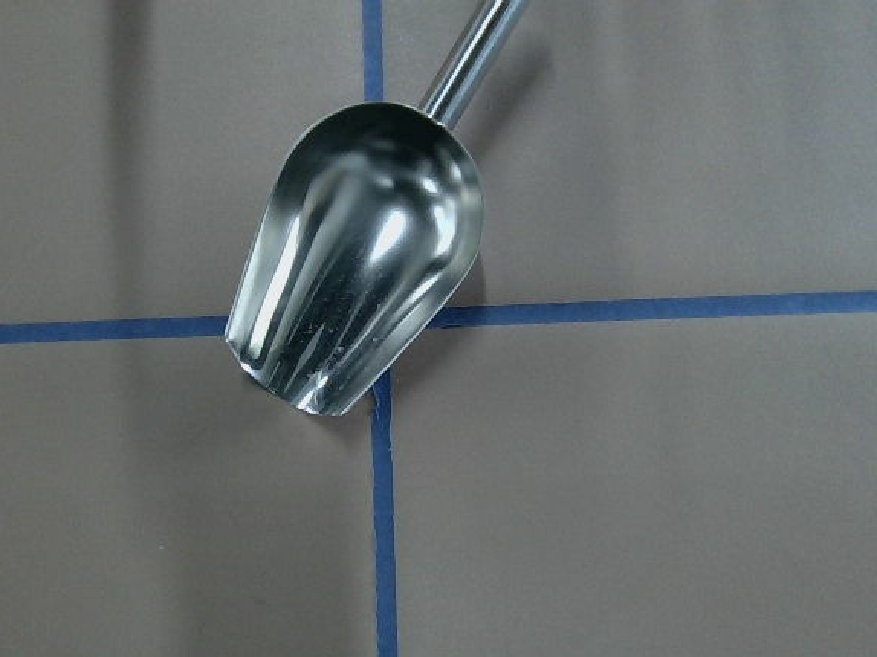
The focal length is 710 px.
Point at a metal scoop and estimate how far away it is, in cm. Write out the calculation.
Position in the image: (365, 243)
Edge pixels: (290, 156), (480, 232)
Size in the image = √((480 − 290)² + (232 − 156)²) = 205 px
Actual size ≈ 9.2 cm
Distance = focal length × actual size / size in the image = 710 × 9.2 / 205 = 31.9 cm
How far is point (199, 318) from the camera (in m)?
0.358
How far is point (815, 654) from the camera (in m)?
0.329
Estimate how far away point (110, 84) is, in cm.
36.7
